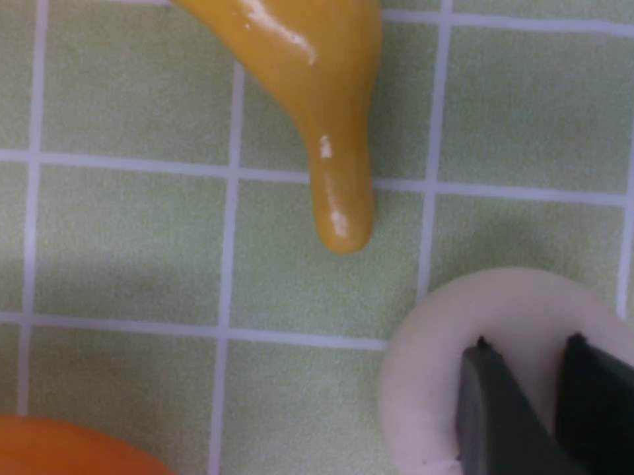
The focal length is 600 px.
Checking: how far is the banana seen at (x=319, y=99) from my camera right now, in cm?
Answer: I'd estimate 13.0 cm.
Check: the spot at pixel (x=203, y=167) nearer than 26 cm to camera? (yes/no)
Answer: yes
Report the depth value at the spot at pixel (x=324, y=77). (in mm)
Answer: Close to 129 mm.
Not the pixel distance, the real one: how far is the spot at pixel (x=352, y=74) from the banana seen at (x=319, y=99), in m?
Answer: Straight line: 0.009 m.
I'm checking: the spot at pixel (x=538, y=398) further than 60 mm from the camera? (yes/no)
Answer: yes
